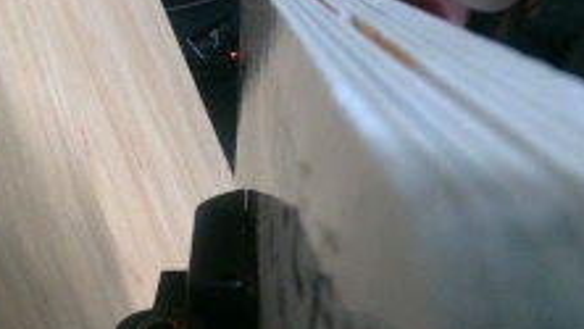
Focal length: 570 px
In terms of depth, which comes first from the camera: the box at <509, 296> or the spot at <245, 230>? box at <509, 296>
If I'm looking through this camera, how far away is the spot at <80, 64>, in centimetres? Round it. 37
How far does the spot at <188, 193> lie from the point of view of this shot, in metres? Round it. 0.44
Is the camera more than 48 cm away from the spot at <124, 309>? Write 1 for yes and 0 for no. 0
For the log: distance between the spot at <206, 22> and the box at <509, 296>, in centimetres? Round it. 166
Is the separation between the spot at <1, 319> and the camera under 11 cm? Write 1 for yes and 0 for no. 0
